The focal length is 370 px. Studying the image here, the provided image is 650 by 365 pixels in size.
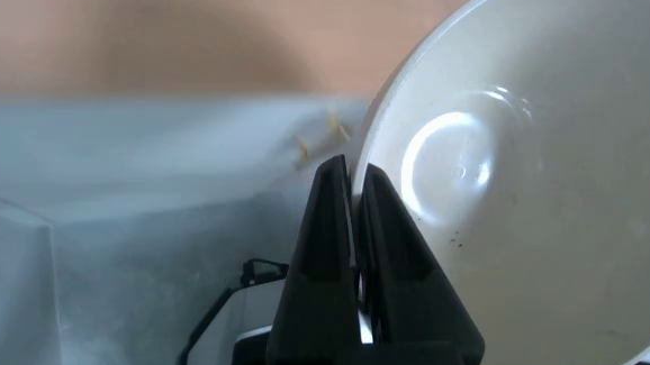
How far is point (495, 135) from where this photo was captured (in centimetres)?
16.0

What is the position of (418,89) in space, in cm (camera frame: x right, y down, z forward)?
(3.4, -3.4, 13.5)

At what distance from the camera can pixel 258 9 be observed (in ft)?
1.006

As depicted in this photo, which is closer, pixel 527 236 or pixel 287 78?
pixel 527 236

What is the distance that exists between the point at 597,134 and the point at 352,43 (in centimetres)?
24.0

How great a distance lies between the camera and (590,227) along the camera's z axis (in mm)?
153

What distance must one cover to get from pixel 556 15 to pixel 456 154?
0.200 feet

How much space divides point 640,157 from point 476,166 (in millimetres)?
59

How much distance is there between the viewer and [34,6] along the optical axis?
0.786ft

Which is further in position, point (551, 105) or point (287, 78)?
point (287, 78)

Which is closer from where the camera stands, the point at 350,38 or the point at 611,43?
the point at 611,43

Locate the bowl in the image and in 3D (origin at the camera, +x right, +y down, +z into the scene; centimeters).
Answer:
(529, 173), at (9.0, -0.4, 16.2)

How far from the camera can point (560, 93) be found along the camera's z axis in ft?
0.485

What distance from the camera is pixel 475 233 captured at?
0.167m

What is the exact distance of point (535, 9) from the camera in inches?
4.76

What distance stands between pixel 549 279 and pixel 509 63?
9.1 cm

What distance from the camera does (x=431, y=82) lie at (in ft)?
0.444

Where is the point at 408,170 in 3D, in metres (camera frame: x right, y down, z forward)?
(0.036, -0.005, 0.157)
